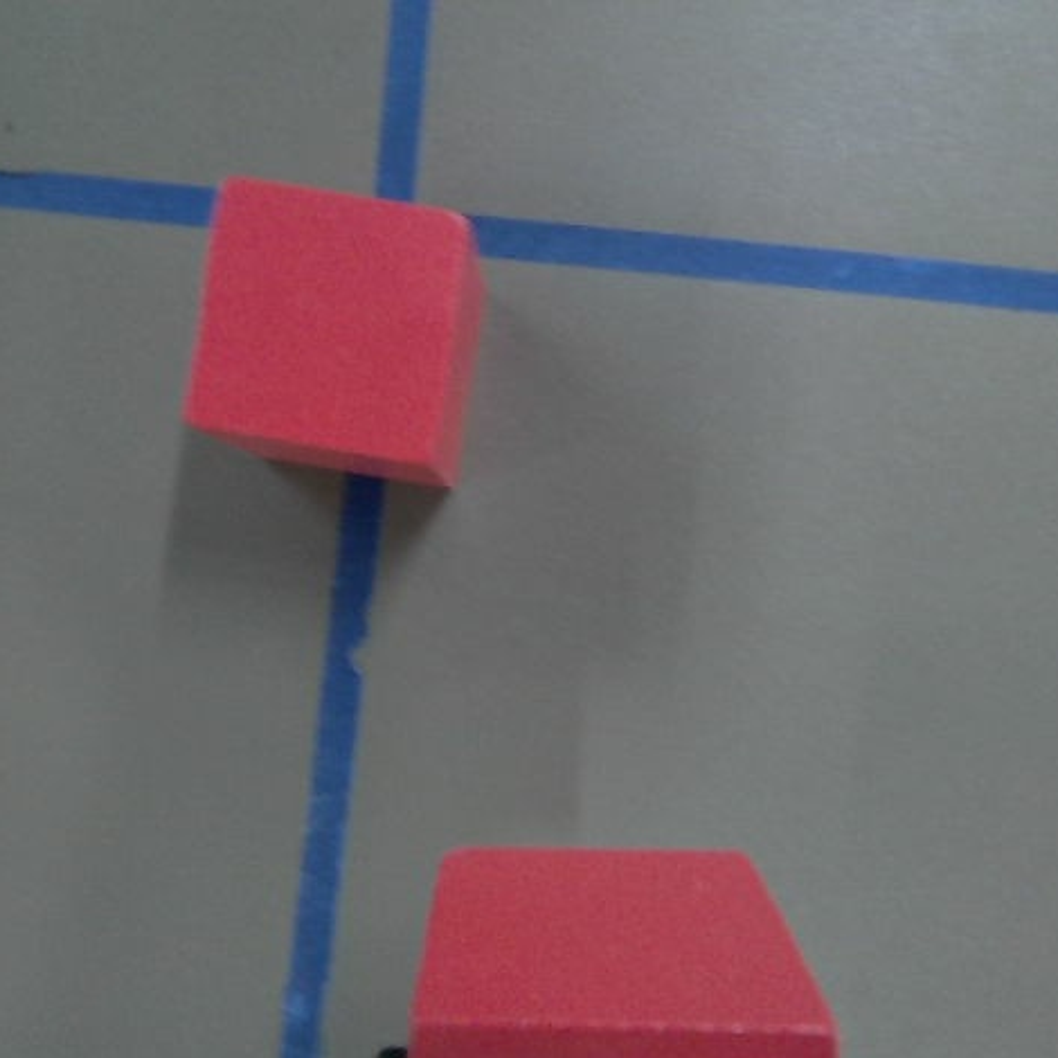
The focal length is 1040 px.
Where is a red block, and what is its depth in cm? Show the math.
Position in the image: (577, 966)
Edges: (424, 964), (804, 964)
Span in pixels = 804 - 424 = 380 px
Actual span ~ 5.0 cm
Depth = focal length * actual span / span in pixels = 1040 * 5.0 / 380 = 13.7 cm
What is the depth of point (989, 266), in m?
0.250
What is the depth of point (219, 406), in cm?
20.5
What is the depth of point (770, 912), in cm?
14.9
